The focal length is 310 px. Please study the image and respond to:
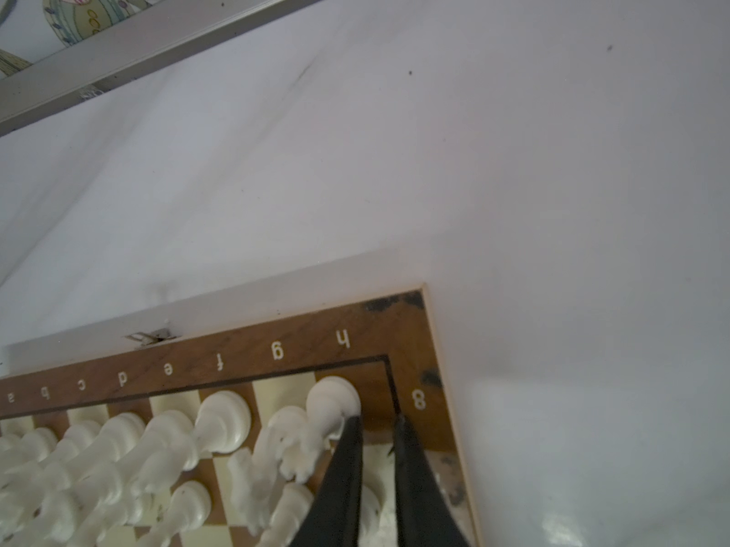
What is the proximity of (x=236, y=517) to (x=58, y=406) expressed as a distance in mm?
99

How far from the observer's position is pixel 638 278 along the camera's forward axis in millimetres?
88

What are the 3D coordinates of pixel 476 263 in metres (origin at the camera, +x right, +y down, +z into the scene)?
(0.037, -0.003, 0.101)

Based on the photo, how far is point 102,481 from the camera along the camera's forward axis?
9.9 cm

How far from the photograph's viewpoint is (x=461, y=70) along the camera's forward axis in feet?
0.315

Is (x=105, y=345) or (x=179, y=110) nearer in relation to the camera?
(x=179, y=110)

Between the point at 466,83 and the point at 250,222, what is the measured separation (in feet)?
0.303

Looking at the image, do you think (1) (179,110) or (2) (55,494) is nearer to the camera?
(2) (55,494)

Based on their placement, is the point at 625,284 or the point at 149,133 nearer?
the point at 625,284

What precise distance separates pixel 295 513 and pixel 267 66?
14.9 centimetres

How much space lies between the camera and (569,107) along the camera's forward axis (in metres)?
0.088

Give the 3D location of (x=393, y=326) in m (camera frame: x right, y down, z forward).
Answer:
(0.009, 0.015, 0.096)

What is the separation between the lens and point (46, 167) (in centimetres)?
15.7

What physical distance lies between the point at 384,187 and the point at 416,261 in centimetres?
2.7

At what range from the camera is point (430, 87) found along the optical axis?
99 millimetres

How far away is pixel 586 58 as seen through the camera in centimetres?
8.6

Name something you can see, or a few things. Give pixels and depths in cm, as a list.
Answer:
- corner rook (331, 402): 10.0 cm

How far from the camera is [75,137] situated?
0.149m
